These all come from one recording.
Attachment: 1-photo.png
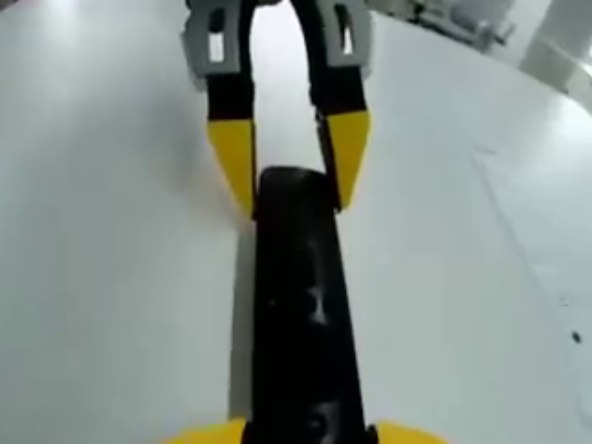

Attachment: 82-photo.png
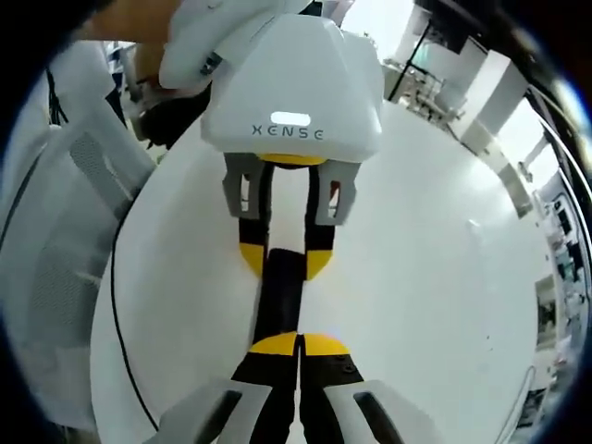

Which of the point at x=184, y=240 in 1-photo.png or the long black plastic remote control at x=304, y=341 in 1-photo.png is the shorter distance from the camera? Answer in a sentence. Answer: Between the point at x=184, y=240 in 1-photo.png and the long black plastic remote control at x=304, y=341 in 1-photo.png, the one that comes first in depth is the long black plastic remote control at x=304, y=341 in 1-photo.png.
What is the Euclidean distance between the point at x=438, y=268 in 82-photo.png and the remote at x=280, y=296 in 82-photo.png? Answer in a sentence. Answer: The distance separating the point at x=438, y=268 in 82-photo.png and the remote at x=280, y=296 in 82-photo.png is roughly 0.229 m.
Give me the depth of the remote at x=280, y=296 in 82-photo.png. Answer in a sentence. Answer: The distance between the lens and the remote at x=280, y=296 in 82-photo.png is 0.169 m.
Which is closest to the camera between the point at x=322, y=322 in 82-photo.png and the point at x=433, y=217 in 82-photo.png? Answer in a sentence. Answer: Looking at the point at x=322, y=322 in 82-photo.png and the point at x=433, y=217 in 82-photo.png, the camera sits closer to the point at x=322, y=322 in 82-photo.png.
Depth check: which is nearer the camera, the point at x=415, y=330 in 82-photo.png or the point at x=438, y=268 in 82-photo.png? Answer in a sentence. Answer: Between the point at x=415, y=330 in 82-photo.png and the point at x=438, y=268 in 82-photo.png, the one closer to the camera is the point at x=415, y=330 in 82-photo.png.
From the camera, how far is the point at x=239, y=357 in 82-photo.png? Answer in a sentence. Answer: Looking through the camera, the point at x=239, y=357 in 82-photo.png is about 0.154 m away.
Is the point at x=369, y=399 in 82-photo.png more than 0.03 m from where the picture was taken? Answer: Yes.
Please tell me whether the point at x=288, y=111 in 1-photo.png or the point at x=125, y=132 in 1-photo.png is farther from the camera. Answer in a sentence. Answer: Depth comparison of the point at x=288, y=111 in 1-photo.png and the point at x=125, y=132 in 1-photo.png: the farther is the point at x=288, y=111 in 1-photo.png.
